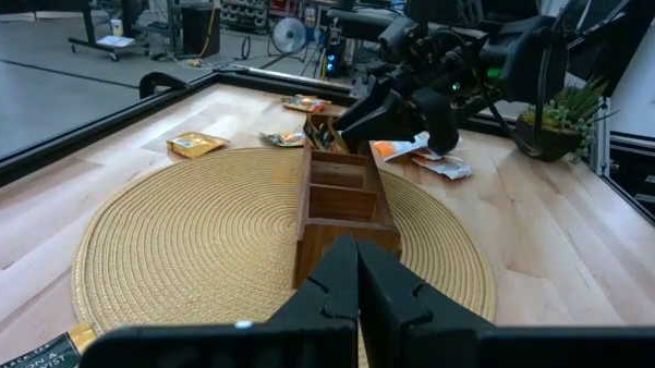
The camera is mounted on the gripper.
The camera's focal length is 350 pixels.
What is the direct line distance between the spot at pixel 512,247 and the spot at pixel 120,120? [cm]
roughly 52.6 cm
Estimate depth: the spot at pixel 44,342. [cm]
roughly 21.2 cm
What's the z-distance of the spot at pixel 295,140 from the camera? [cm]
roughly 53.0 cm
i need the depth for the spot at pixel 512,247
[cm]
roughly 37.4 cm
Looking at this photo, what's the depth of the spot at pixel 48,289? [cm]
roughly 24.7 cm
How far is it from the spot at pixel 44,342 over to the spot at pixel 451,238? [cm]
roughly 34.5 cm
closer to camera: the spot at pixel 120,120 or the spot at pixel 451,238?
the spot at pixel 451,238
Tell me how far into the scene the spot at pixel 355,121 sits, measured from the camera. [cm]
roughly 41.9 cm
